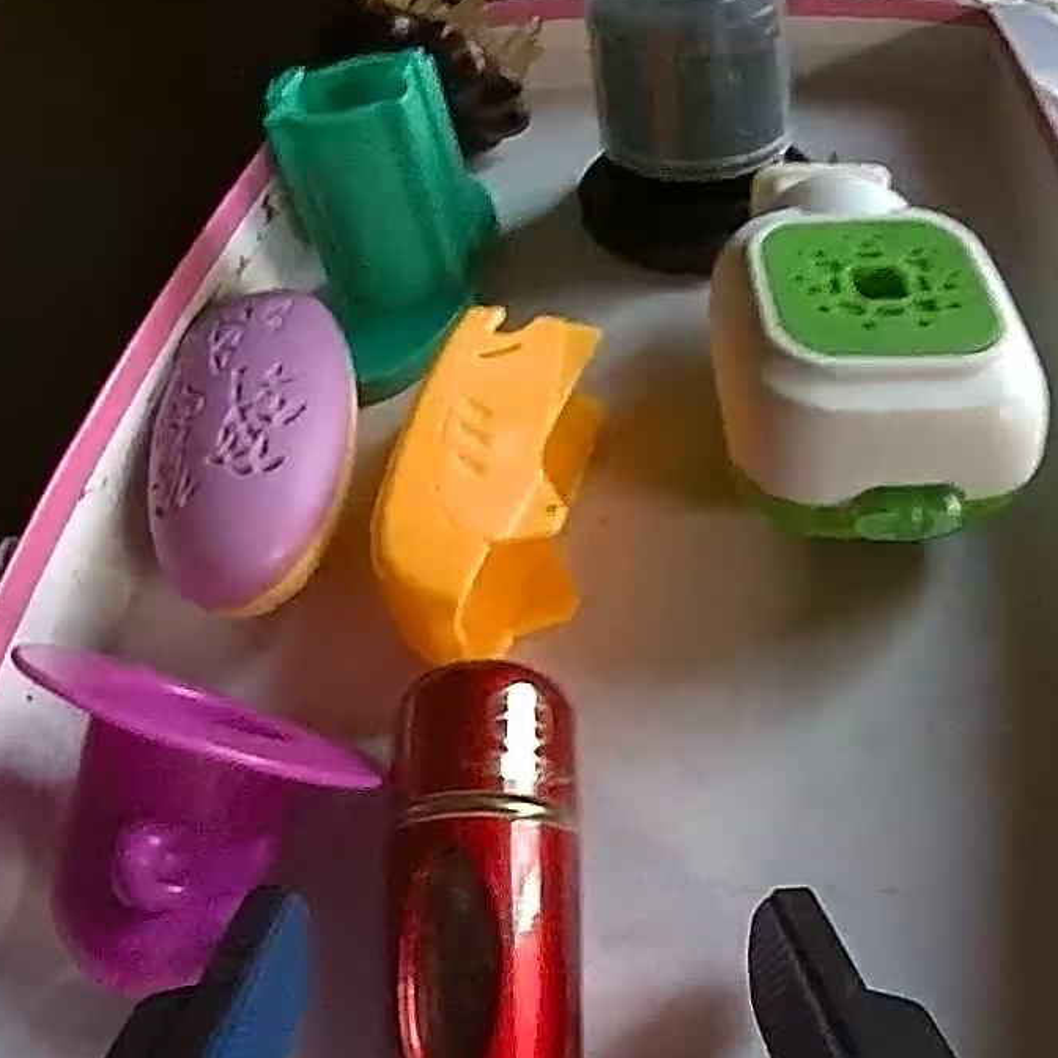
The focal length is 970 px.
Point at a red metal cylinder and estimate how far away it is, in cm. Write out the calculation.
Pixel: (485, 740)
Opposite edges: (391, 932), (577, 931)
Apparent size = sqrt((577 - 391)^2 + (932 - 931)^2) = 186 px
True size: about 2.3 cm
Distance = focal length * true size / apparent size = 970 * 2.3 / 186 = 12.0 cm
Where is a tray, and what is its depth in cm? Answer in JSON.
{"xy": [975, 740], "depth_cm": 13.7}
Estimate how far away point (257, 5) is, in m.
0.34
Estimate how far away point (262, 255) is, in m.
0.21
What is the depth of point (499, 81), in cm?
20.2
